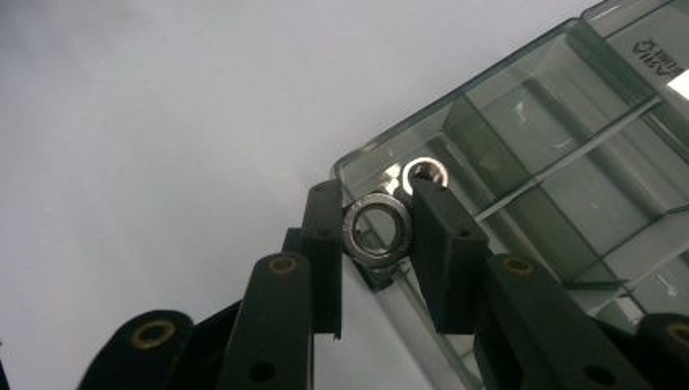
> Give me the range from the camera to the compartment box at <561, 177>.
Approx. 17.7cm.
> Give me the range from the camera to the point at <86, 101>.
Approx. 20.5cm.
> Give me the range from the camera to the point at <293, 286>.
Approx. 6.5cm.
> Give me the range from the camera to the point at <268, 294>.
Approx. 6.3cm.
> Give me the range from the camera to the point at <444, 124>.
Approx. 17.8cm.
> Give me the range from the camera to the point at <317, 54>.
Approx. 20.5cm.
